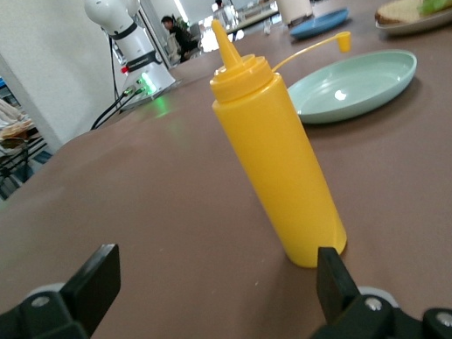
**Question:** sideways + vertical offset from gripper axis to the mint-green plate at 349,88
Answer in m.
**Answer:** right: 0.170 m, up: 0.081 m

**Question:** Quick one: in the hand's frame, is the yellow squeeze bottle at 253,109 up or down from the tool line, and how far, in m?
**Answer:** up: 0.068 m

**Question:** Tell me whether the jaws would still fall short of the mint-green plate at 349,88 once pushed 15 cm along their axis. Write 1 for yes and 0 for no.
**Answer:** 1

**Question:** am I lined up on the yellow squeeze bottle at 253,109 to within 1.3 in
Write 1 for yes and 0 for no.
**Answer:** 0

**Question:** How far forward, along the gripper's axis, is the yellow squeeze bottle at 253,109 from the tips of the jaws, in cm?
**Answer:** 3.8 cm

